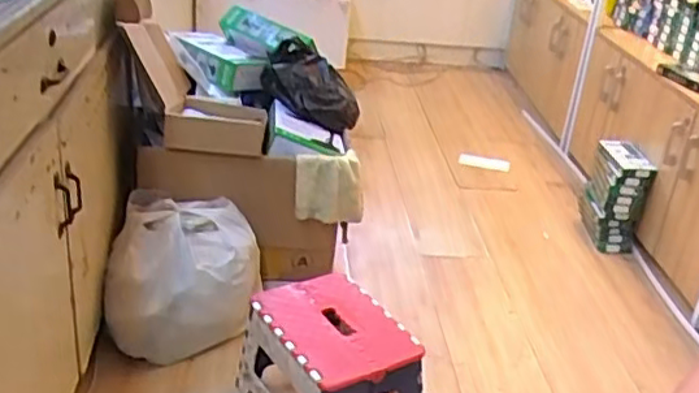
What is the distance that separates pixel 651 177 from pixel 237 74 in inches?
44.21

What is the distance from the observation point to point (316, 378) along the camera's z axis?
115.0 cm

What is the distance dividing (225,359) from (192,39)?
107.4 centimetres

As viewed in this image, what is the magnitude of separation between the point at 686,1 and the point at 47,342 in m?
1.733

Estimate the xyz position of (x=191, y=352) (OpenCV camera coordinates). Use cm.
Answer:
(-31.2, 30.6, 145.7)

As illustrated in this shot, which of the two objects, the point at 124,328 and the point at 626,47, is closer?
the point at 124,328

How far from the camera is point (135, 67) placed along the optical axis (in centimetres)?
168.3

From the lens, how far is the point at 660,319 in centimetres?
177.5

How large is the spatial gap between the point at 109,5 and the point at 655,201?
1402 mm

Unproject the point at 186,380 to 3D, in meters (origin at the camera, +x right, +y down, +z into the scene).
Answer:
(-0.317, 0.357, 1.433)

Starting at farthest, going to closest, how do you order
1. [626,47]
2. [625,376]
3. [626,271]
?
1. [626,47]
2. [626,271]
3. [625,376]

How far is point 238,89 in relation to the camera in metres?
2.015

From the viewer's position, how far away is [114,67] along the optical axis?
1591mm

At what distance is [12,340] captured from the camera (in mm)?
1058

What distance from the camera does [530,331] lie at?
1.727 meters

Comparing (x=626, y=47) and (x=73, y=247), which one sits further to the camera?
(x=626, y=47)

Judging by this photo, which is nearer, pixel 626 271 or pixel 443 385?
pixel 443 385

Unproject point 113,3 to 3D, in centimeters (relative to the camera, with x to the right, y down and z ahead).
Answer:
(-51.7, -42.3, 161.7)

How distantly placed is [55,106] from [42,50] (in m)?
0.104

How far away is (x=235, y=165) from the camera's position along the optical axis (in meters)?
1.613

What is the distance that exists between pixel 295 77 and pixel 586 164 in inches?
36.83

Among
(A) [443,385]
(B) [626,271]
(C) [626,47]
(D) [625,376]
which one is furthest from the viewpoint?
(C) [626,47]

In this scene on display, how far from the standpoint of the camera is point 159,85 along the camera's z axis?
5.797 ft
